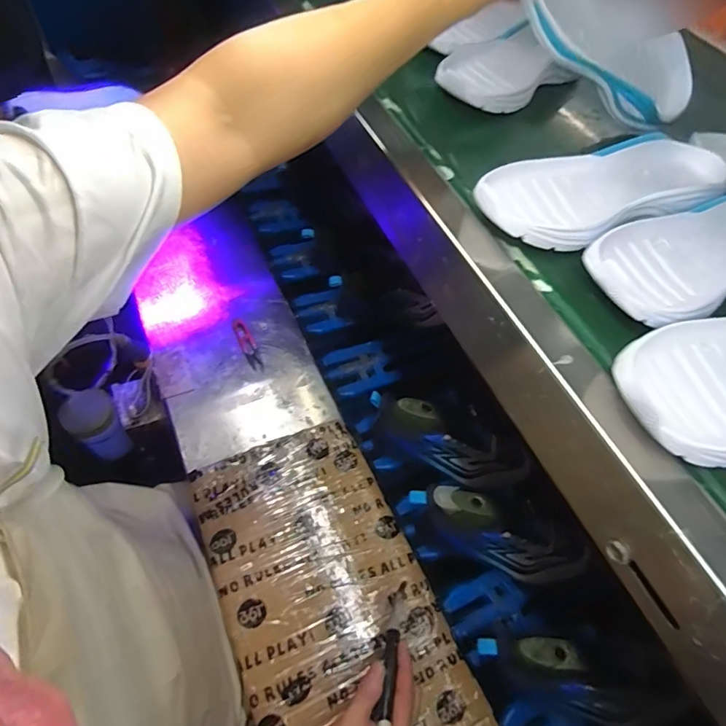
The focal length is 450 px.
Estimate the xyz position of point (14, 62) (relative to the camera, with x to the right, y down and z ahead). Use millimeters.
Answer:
(-901, -776, 1167)

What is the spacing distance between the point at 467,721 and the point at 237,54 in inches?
26.75

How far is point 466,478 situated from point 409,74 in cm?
55.1

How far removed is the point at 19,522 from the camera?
0.218 meters

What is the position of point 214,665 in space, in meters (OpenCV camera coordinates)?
(-0.139, 0.284, 0.423)

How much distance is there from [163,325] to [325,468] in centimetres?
35.9

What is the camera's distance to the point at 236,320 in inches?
29.71

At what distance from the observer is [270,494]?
1.999 ft

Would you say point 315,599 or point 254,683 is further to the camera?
point 315,599

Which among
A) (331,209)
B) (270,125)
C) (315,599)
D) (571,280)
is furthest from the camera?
(331,209)

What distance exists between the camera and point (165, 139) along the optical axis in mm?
279

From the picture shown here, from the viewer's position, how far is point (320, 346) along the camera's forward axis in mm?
835

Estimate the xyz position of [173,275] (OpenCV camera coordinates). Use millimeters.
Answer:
(-334, -155, 799)

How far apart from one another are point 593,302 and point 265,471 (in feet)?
1.502

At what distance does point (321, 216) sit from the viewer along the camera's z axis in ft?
3.117

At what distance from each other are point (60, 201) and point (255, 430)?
0.461 meters

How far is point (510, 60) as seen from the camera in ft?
1.856

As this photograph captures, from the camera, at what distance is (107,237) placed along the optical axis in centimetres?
27.0

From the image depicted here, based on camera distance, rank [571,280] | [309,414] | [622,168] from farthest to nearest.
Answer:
[309,414] → [622,168] → [571,280]

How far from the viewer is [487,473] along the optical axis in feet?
2.235

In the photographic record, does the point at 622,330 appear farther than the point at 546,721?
No

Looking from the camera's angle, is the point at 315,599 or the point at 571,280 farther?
the point at 315,599

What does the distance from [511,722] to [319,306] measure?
0.672 meters
